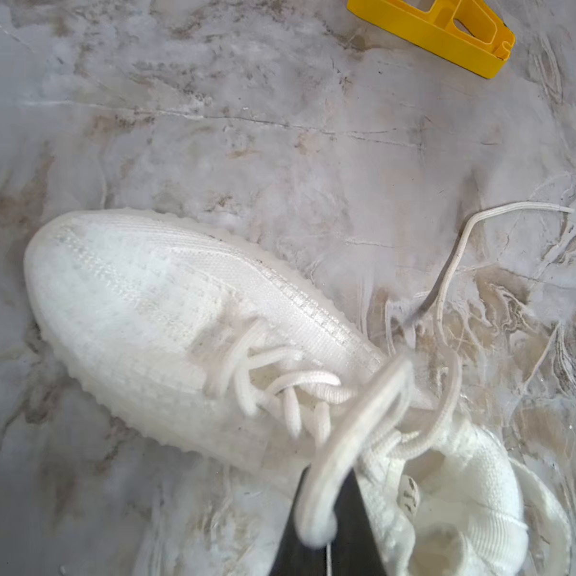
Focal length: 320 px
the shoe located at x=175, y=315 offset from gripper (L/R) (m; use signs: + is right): -0.058
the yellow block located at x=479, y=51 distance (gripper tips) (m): 0.300
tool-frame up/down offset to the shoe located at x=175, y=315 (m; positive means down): -0.027
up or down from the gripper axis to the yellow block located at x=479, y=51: up
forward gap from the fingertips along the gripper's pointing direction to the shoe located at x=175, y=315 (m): 0.045
